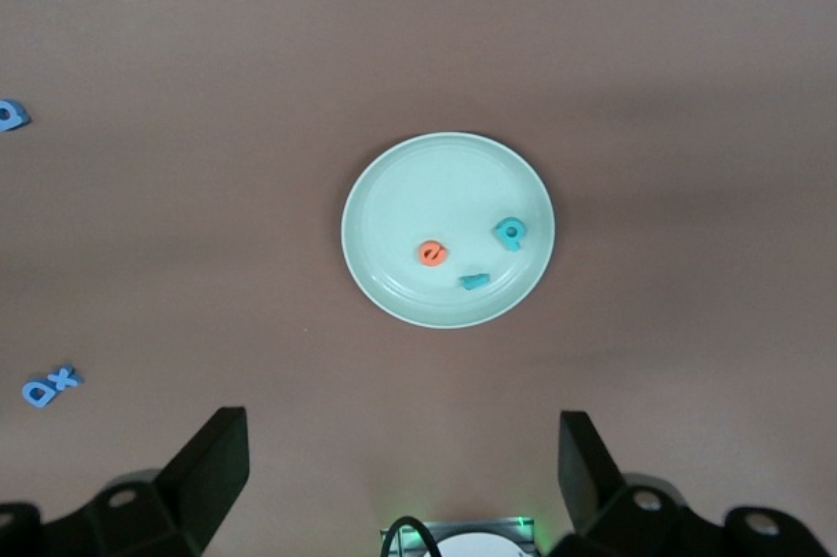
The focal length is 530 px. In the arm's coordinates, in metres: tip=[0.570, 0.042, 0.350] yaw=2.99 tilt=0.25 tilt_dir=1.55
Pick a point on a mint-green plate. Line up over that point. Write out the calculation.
Mint-green plate: pixel (442, 186)
Going straight down, the gripper lands at: (415, 160)
Gap right in the image ≈ 0.025 m
Gap up in the image ≈ -0.026 m
Image right, in the arm's axes = (cos(yaw), sin(yaw)) = (cos(2.99), sin(2.99)) = (-0.989, 0.151)
Image up, in the arm's axes = (-sin(yaw), cos(yaw)) = (-0.151, -0.989)
Move = gap right · image right + gap up · image up = 0.025 · (-0.989, 0.151) + (-0.026) · (-0.151, -0.989) = (-0.021, 0.029) m
Goal = tip + move = (0.570, 0.042) + (-0.021, 0.029) = (0.549, 0.071) m
Distance to move = √((-0.021)² + 0.029²) = 0.036 m
Lined up already (within 0.02 m)? 0.036 ≥ 0.02, so no
